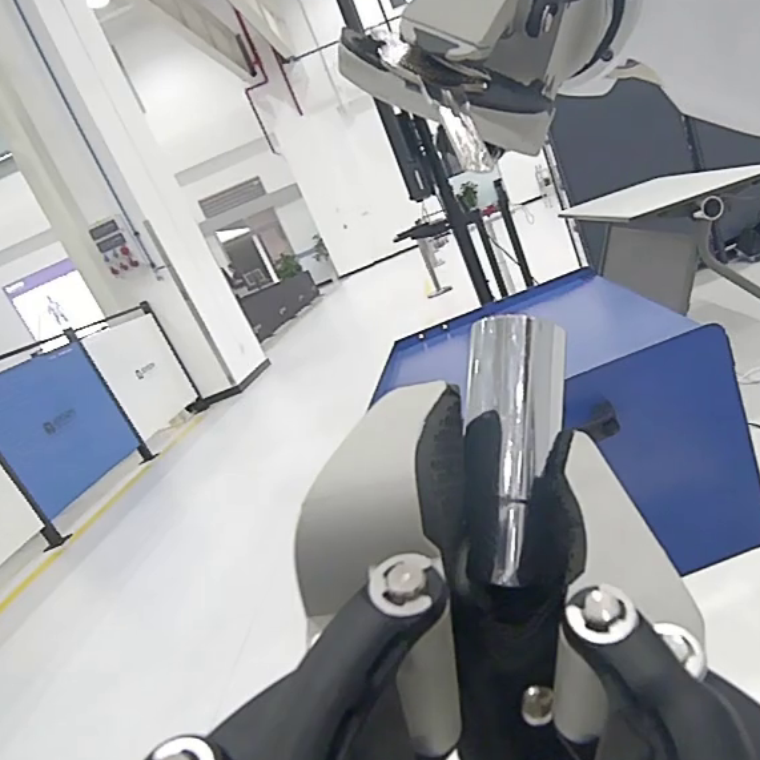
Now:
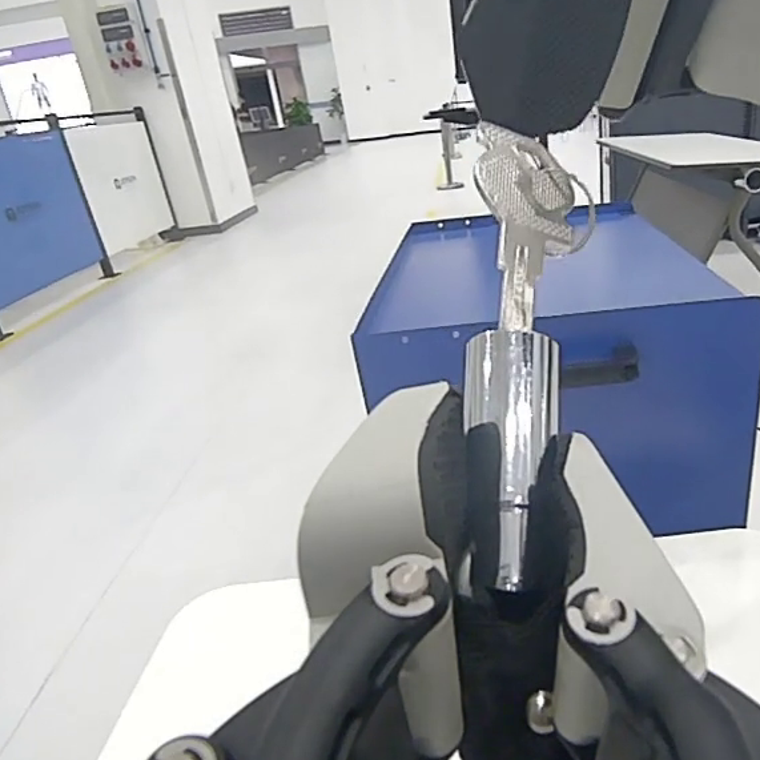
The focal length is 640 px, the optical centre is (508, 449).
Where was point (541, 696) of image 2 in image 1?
moved
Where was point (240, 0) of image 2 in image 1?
[214, 183]
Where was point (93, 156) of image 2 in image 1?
[112, 355]
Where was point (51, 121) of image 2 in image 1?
[69, 335]
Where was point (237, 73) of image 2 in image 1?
[226, 247]
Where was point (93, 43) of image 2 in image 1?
[92, 256]
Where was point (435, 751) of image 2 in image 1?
on the gripper
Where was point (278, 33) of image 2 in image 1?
[255, 202]
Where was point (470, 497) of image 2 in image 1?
moved
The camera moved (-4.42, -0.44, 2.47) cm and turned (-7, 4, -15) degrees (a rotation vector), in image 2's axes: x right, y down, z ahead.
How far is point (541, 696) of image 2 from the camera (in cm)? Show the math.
Same point in image 1: it moved, so can't triangulate
Depth by eye ≈ 10.8 cm
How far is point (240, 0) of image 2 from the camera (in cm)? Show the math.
Same point in image 1: (214, 183)
Lens distortion: too large to triangulate
Depth by eye ≈ 614.5 cm
